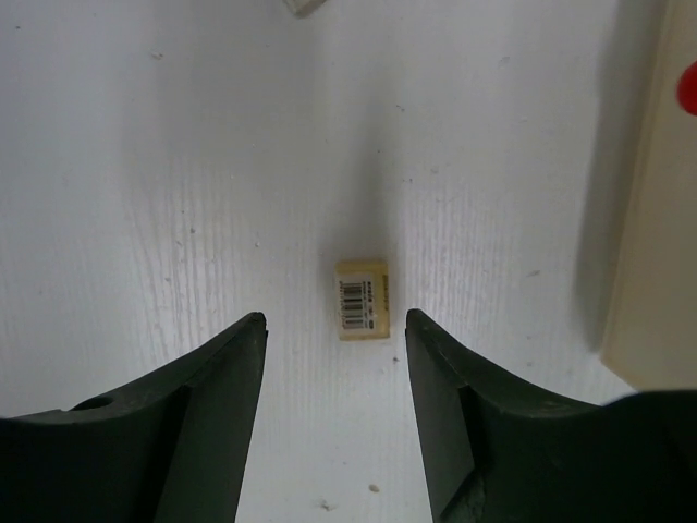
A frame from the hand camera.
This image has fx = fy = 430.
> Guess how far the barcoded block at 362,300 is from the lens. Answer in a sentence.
The barcoded block at 362,300 has a depth from the camera of 17.9 cm.
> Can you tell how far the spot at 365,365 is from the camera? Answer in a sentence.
The spot at 365,365 lies at roughly 19.9 cm from the camera.
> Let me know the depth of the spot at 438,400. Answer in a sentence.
In camera coordinates, the spot at 438,400 has a depth of 9.5 cm.
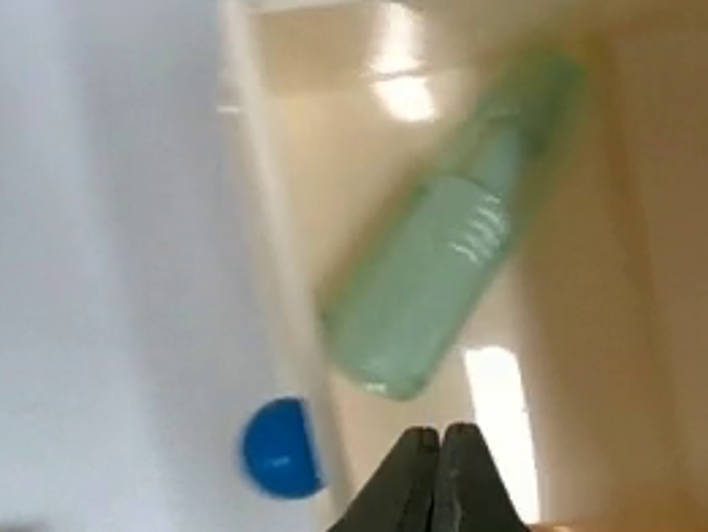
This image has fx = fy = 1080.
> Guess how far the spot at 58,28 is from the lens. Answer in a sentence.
The spot at 58,28 has a depth from the camera of 31.1 cm.
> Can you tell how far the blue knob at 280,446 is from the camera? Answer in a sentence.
The blue knob at 280,446 lies at roughly 19.6 cm from the camera.
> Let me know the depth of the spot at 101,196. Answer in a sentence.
In camera coordinates, the spot at 101,196 has a depth of 31.1 cm.
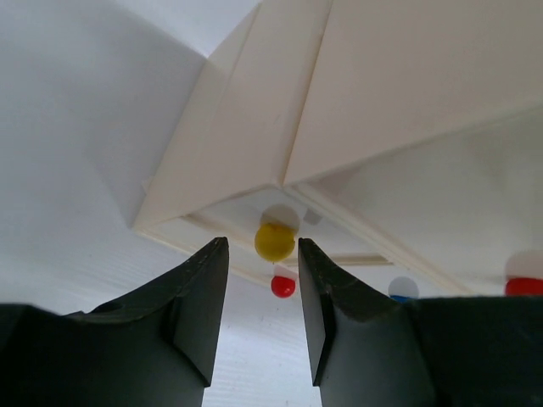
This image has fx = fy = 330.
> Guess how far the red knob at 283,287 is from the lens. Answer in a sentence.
The red knob at 283,287 has a depth from the camera of 25.2 cm.
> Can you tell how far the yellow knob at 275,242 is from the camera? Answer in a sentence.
The yellow knob at 275,242 lies at roughly 15.0 cm from the camera.
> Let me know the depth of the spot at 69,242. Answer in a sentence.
In camera coordinates, the spot at 69,242 has a depth of 20.5 cm.
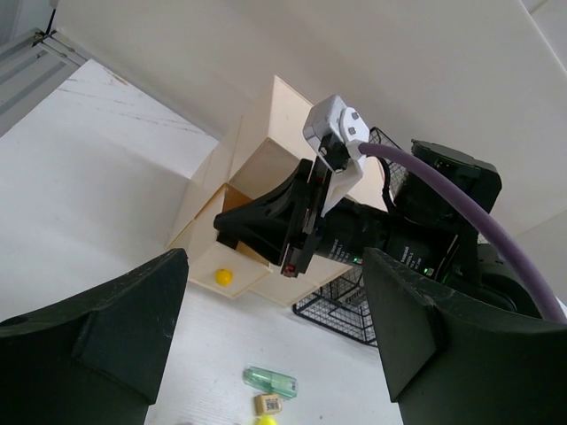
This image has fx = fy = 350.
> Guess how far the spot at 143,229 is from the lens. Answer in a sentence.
The spot at 143,229 has a depth from the camera of 48.8 cm.
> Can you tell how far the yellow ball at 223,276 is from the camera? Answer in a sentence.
The yellow ball at 223,276 lies at roughly 37.5 cm from the camera.
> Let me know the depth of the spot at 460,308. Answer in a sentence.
In camera coordinates, the spot at 460,308 has a depth of 8.1 cm.
